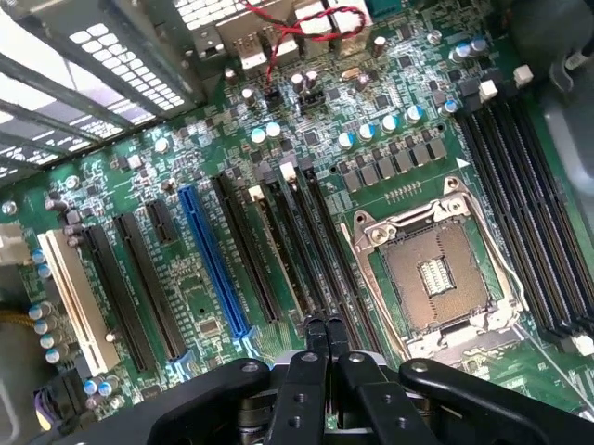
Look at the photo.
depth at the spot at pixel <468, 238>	0.208 metres
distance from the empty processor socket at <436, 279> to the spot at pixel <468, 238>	0.029 metres
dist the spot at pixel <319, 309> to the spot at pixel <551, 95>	0.175 metres
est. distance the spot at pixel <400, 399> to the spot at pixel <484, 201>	0.161 metres
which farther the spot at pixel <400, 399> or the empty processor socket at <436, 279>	the empty processor socket at <436, 279>
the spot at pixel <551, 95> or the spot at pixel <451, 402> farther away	the spot at pixel <551, 95>
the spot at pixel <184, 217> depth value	0.215 metres
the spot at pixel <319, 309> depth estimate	0.210 metres
